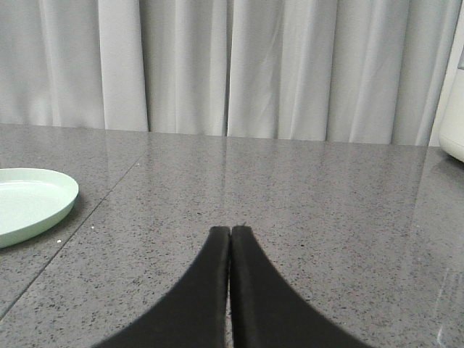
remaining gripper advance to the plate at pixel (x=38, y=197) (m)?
0.31
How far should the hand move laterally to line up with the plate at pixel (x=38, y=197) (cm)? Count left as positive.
24
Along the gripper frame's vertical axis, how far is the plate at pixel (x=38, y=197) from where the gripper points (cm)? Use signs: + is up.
-13
